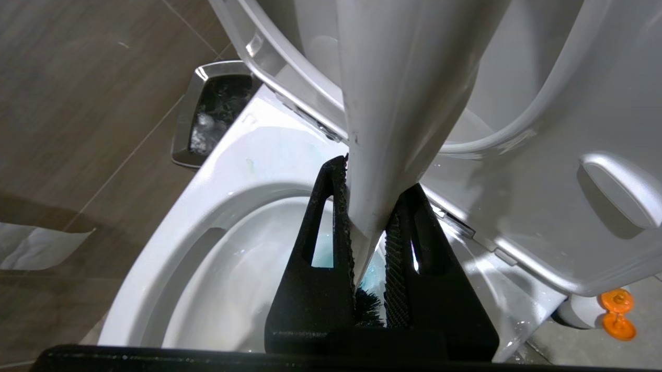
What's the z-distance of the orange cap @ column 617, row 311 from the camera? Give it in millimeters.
394

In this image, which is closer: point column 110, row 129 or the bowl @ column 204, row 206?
bowl @ column 204, row 206

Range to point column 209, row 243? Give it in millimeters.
472

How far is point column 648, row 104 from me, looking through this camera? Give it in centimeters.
10.5

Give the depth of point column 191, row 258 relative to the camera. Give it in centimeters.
45.9

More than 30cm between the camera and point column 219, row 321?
yep

